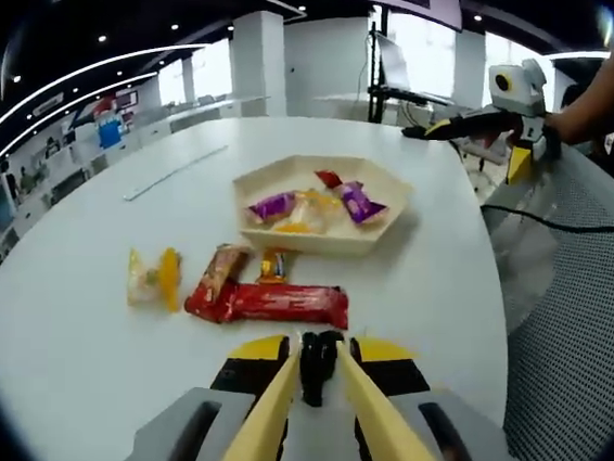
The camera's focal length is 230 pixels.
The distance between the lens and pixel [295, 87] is 434 cm.
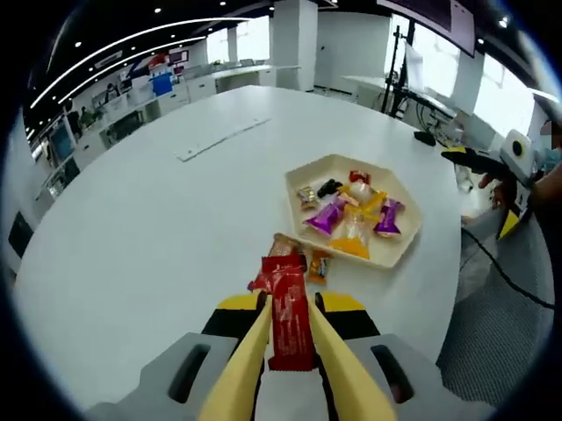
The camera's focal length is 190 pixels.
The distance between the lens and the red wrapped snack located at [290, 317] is 10 cm.
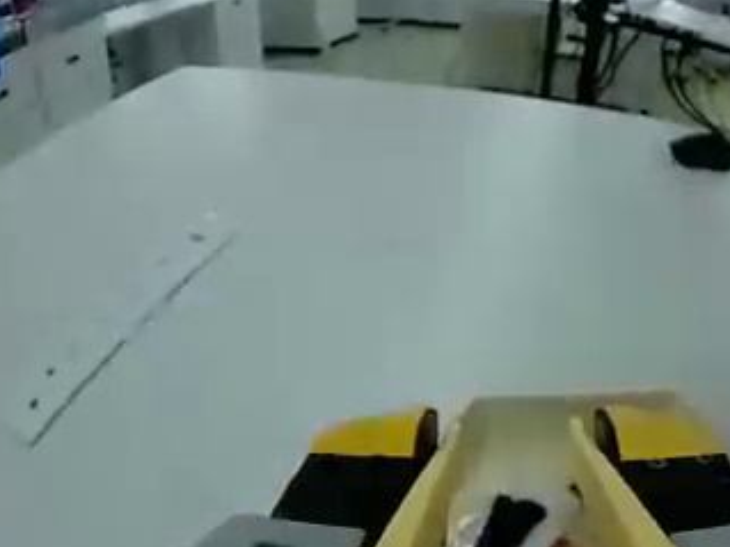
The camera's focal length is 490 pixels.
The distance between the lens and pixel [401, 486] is 8 cm.
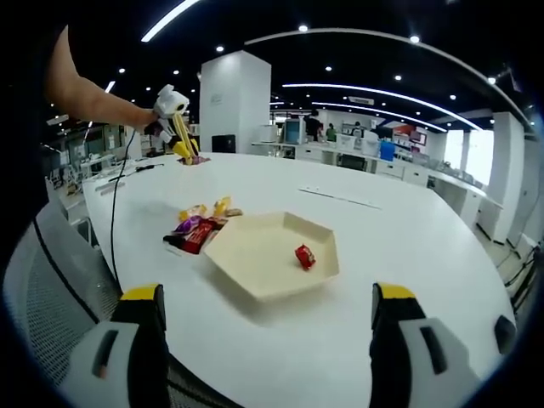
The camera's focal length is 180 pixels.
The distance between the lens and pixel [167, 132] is 35 cm.
